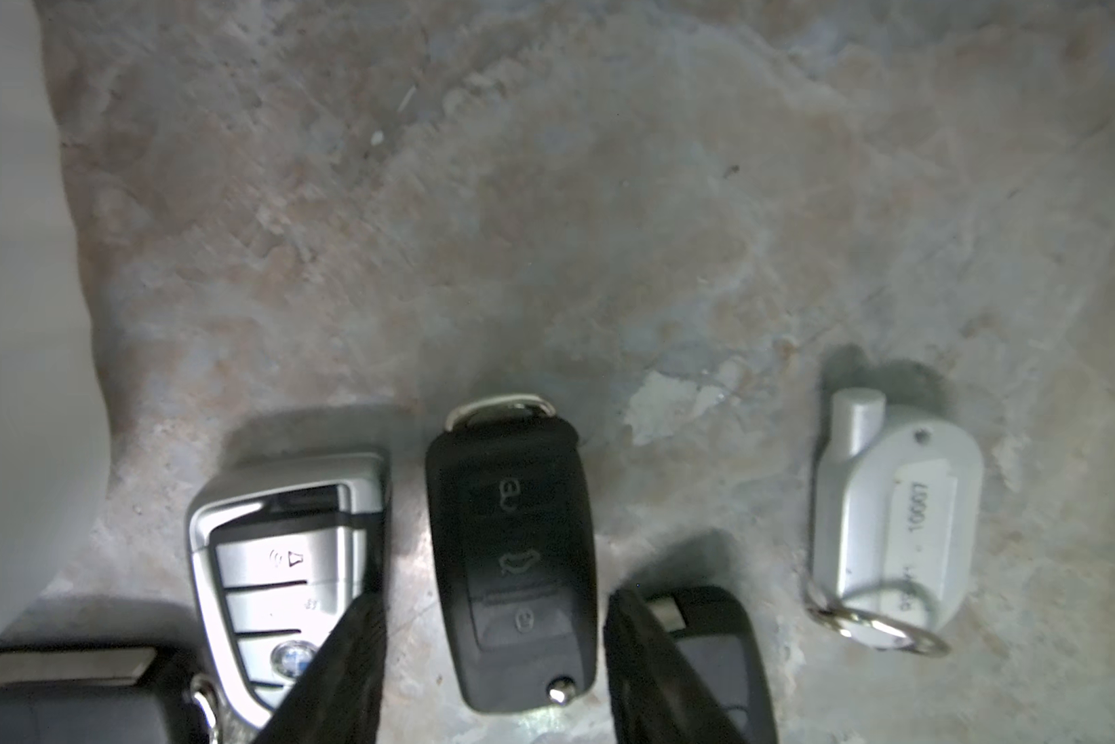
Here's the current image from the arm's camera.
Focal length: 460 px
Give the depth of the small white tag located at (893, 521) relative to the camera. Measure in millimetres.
That's 95 millimetres.
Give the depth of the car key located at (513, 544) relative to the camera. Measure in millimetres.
That's 90 millimetres.
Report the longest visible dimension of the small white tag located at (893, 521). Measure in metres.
Best guess, 0.053 metres.
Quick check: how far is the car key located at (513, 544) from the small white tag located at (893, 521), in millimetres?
That's roughly 80 millimetres.
